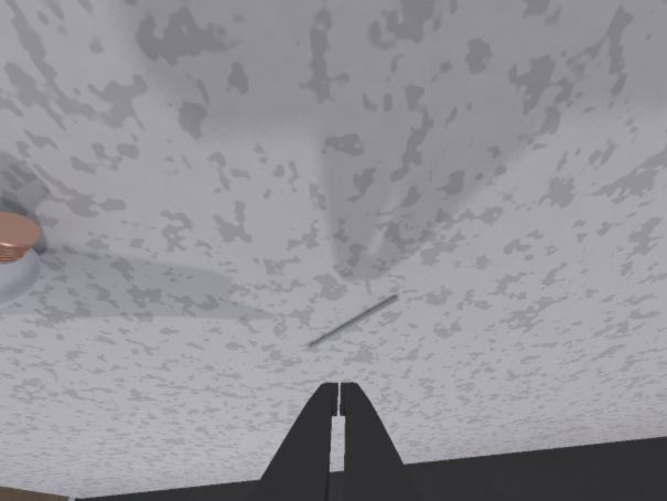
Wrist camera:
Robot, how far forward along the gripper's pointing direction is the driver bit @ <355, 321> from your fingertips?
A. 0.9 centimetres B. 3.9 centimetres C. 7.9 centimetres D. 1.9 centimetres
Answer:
B. 3.9 centimetres
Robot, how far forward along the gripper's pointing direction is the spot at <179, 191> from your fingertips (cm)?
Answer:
1.3 centimetres.
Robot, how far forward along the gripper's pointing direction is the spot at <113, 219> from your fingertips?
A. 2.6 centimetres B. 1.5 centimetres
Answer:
B. 1.5 centimetres
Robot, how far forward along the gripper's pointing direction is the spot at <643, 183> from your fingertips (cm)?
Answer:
2.1 centimetres.
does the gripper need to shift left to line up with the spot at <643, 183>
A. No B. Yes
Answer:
A. No
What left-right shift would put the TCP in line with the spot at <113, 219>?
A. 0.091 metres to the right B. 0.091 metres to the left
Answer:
B. 0.091 metres to the left
